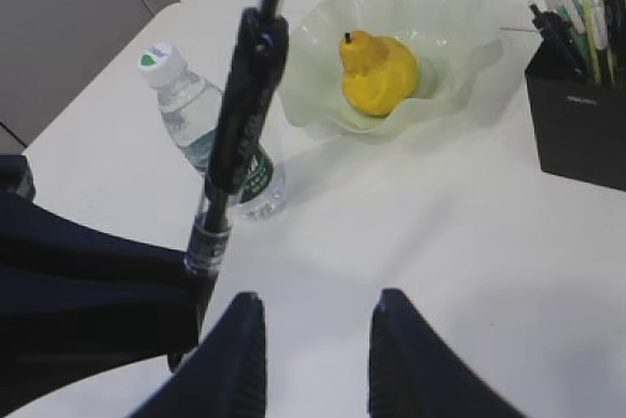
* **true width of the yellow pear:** 7.0 cm
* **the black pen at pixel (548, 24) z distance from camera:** 41.7 cm
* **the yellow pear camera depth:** 54.8 cm
